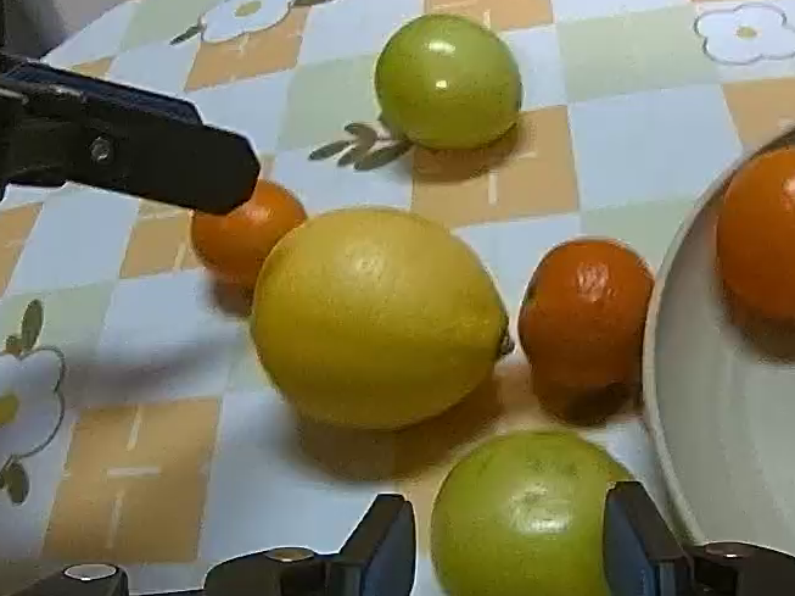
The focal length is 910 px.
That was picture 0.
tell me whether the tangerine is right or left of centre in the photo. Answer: right
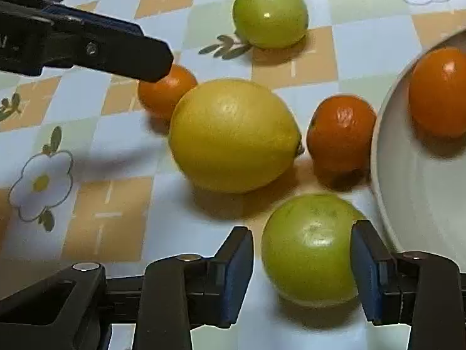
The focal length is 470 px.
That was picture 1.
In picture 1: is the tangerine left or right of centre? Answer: right
